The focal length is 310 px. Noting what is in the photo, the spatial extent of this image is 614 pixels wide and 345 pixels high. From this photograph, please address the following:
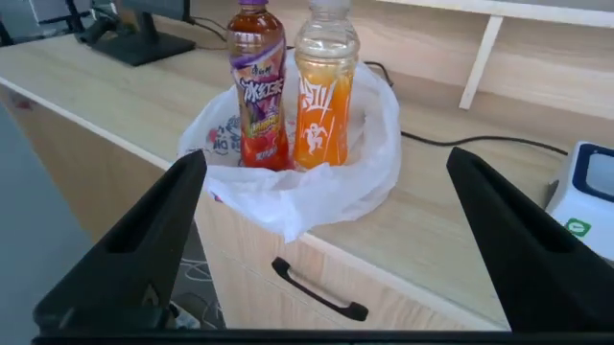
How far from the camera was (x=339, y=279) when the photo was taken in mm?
357

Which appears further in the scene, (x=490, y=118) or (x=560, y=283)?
(x=490, y=118)

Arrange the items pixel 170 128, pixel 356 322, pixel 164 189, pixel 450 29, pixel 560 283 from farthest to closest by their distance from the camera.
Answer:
1. pixel 450 29
2. pixel 170 128
3. pixel 356 322
4. pixel 164 189
5. pixel 560 283

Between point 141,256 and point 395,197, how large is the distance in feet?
1.130

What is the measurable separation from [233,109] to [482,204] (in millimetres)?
376

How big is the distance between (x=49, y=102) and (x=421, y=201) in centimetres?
64.9

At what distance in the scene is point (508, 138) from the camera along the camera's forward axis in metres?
0.487

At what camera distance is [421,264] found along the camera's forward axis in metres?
0.314

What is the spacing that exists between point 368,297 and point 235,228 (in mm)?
193

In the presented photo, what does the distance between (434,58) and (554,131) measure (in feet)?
0.818

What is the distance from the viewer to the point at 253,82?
0.323 m

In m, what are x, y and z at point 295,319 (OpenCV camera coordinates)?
(-0.015, 0.228, 0.484)

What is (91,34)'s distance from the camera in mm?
839

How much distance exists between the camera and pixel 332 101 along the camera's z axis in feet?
1.072

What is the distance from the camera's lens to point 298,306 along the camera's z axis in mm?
452

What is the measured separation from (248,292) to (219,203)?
0.201m

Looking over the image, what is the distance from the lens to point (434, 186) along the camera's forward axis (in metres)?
0.402

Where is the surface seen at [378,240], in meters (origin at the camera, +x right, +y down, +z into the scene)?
(0.078, 0.073, 0.335)

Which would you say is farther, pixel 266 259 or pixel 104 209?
pixel 104 209

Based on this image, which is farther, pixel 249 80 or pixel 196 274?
pixel 196 274

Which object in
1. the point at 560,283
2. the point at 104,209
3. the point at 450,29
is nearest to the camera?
the point at 560,283

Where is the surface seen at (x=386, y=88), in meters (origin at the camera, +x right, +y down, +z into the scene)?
(0.116, -0.120, 0.450)

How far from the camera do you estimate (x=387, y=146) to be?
1.216ft
